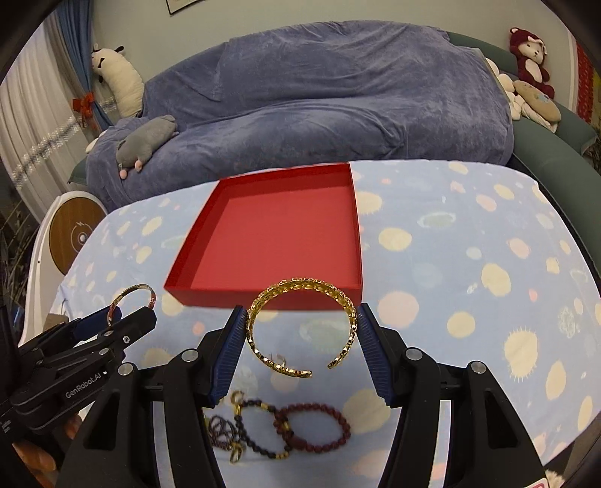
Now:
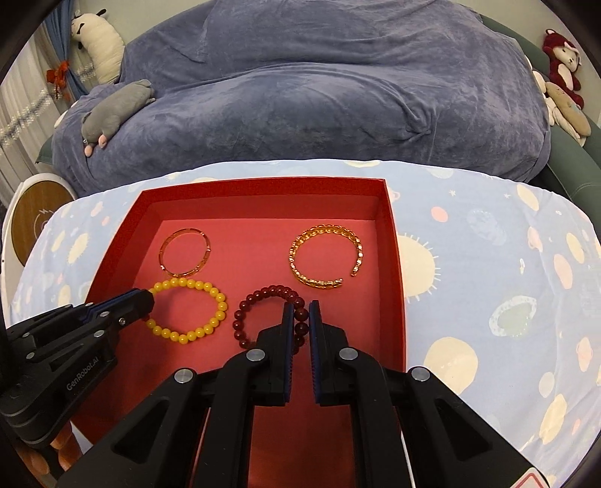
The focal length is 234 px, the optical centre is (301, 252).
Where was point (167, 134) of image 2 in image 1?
[200, 160]
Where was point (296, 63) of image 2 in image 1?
[297, 100]
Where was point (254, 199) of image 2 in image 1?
[288, 180]
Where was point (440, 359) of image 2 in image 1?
[387, 235]
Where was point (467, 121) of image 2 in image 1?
[433, 130]
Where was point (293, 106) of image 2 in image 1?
[299, 136]
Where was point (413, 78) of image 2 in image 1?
[389, 103]
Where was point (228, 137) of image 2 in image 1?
[251, 162]
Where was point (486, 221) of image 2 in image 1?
[418, 181]
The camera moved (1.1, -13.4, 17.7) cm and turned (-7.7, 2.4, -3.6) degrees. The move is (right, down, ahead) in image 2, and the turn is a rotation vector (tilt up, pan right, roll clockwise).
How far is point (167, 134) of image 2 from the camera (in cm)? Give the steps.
Same point in image 1: (200, 160)
Lens distortion: too large to triangulate
Depth ~ 60.9 cm
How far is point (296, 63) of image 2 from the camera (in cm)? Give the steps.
Same point in image 1: (297, 100)
Lens distortion: too large to triangulate
Depth ~ 68.9 cm
